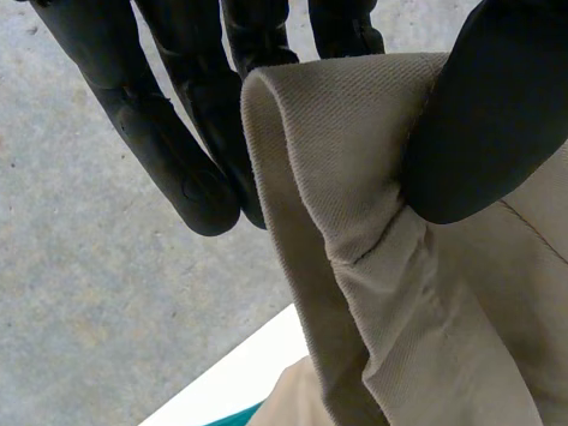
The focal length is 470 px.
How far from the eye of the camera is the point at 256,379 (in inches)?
23.98

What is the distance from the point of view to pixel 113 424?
666mm

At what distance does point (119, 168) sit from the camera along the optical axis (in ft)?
2.08

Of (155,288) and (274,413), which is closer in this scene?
(274,413)

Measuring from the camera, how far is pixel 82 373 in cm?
64.6

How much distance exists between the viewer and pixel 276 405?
0.50 meters

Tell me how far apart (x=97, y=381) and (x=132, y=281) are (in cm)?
14.4

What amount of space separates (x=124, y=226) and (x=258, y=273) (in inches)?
7.98

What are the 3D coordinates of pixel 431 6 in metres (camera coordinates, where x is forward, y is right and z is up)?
(0.769, 0.243, 0.340)

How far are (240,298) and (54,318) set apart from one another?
247 millimetres

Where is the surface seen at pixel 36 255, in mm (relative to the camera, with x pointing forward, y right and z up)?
(611, -307, -53)

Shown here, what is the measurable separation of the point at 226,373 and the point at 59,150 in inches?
14.37

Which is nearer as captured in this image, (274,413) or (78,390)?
(274,413)

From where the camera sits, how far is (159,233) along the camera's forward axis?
66.1 cm

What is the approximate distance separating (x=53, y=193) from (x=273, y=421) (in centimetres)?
38.6

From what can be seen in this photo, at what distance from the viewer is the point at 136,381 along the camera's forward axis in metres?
0.67

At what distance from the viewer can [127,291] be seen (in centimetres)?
65.5

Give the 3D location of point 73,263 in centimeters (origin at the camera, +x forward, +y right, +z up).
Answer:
(62.8, -26.9, -6.6)

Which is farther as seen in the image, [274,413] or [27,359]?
[27,359]

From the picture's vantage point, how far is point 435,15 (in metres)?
0.78

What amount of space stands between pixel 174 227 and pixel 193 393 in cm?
23.6
